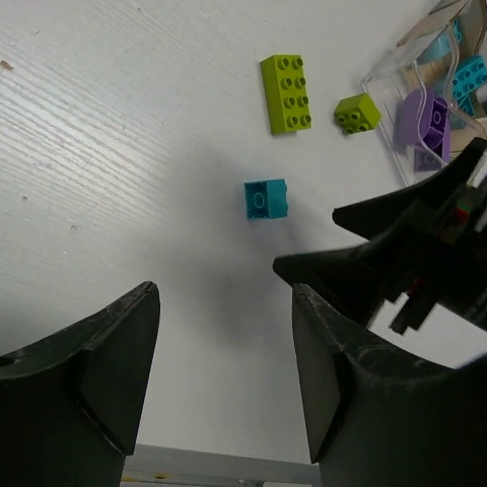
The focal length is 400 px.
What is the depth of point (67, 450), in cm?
7.2
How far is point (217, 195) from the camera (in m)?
0.328
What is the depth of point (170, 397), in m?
0.314
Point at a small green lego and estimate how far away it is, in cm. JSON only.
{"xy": [283, 76], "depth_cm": 33.6}
